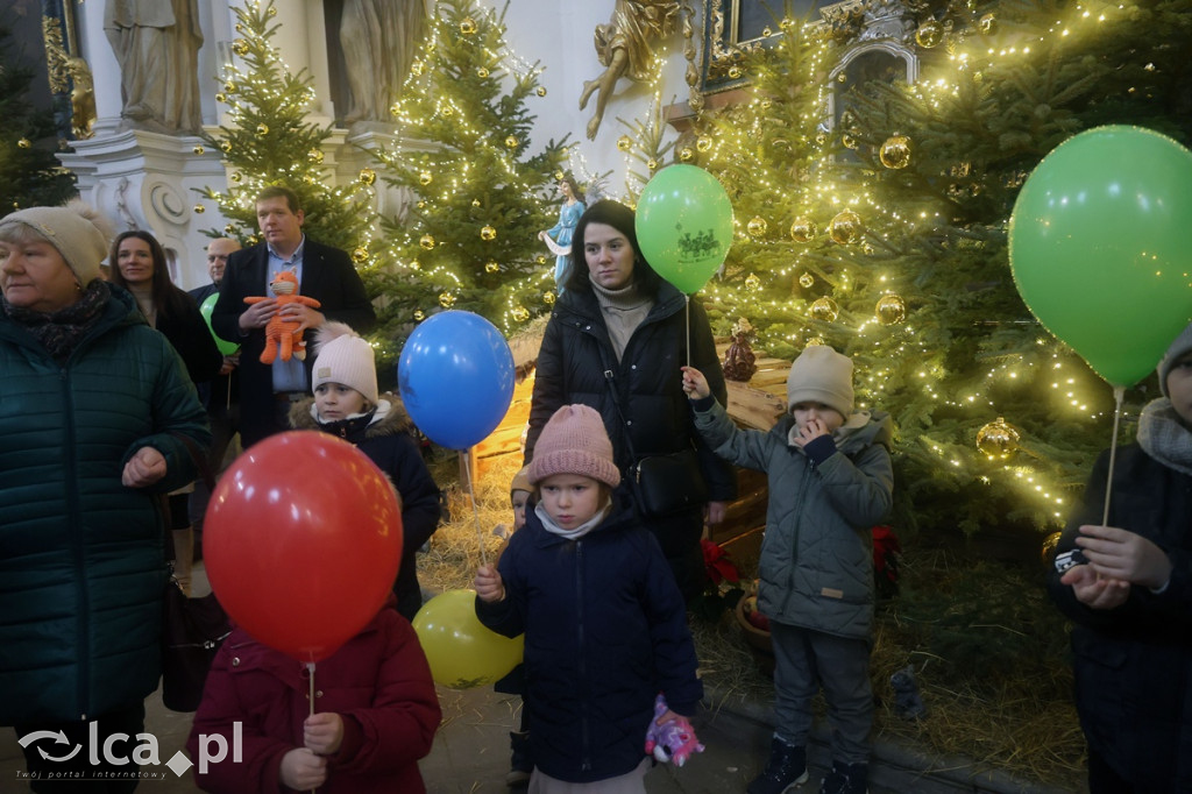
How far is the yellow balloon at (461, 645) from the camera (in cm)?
202.7
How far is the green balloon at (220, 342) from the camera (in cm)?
438.7
